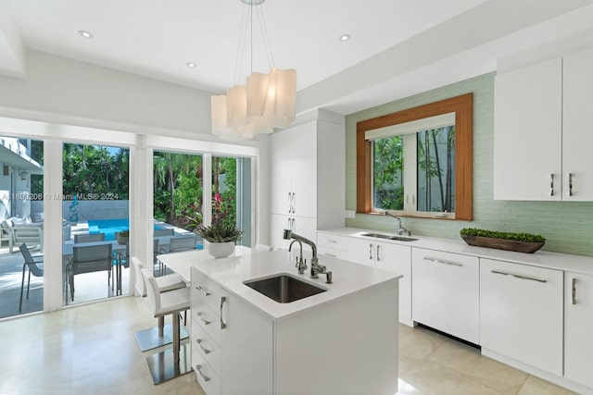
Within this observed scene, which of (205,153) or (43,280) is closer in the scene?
(43,280)

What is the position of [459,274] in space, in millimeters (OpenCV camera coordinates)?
(1437, 680, 2516)

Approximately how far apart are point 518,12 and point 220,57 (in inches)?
107

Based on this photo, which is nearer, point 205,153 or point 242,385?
point 242,385

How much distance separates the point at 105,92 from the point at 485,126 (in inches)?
167

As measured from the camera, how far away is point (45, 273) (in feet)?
10.8

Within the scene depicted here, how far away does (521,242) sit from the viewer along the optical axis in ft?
7.80

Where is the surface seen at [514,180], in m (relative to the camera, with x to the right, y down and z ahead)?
(1.84, -0.14, 2.40)

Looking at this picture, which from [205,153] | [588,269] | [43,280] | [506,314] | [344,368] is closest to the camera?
[344,368]

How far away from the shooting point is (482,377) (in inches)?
85.3

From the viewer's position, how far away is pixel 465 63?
2557 mm

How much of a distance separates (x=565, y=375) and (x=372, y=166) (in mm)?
2779

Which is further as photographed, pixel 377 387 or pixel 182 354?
pixel 182 354

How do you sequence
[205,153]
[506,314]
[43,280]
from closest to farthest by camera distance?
[506,314] < [43,280] < [205,153]

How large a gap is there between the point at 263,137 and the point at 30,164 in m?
3.00

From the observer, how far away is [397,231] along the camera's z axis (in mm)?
3625

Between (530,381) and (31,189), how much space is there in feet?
16.7

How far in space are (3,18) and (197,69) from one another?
1.68 m

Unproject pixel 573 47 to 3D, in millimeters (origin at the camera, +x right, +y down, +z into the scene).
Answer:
(2038, -1106, 2098)

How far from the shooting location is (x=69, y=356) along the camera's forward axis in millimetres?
2436

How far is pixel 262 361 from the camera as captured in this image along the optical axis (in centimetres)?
130

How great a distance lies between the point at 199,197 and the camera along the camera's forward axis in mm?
4367

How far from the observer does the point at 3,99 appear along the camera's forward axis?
286 cm
